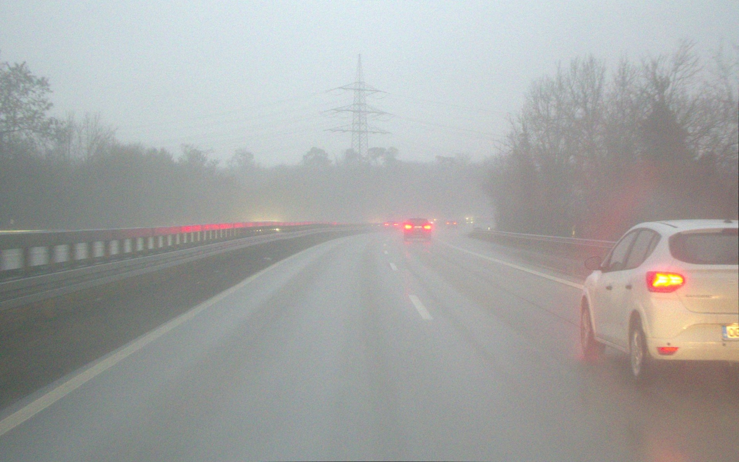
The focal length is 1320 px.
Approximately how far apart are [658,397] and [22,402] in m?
5.03

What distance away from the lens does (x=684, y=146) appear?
56.0 m

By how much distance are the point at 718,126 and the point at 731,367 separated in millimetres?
1834

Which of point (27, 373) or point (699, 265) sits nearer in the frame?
point (699, 265)

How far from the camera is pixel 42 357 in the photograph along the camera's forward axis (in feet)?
44.2

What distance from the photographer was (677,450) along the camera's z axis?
10.1 meters

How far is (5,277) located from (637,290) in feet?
24.2

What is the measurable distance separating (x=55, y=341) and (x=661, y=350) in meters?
7.13

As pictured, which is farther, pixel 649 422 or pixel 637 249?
pixel 637 249

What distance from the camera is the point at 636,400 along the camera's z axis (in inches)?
402

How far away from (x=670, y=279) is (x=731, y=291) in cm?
100

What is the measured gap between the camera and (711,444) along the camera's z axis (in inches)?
386

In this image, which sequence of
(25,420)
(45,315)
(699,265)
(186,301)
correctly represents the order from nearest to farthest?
(25,420) → (699,265) → (45,315) → (186,301)

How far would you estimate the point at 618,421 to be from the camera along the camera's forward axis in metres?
9.97

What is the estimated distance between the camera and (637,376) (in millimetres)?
10363

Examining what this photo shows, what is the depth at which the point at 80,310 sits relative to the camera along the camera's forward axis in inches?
754

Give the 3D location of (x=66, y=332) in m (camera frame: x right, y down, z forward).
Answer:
(-3.61, 1.26, 15.82)

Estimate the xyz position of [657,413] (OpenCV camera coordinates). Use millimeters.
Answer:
(2259, 1448, 10267)

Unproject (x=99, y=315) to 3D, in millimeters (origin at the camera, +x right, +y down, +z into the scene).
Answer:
(-3703, 1229, 18224)

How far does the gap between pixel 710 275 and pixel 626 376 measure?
102 cm

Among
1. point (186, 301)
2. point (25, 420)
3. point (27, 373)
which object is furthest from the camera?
point (186, 301)

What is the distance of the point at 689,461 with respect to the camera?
10.1 meters

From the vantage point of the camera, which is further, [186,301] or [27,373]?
[186,301]
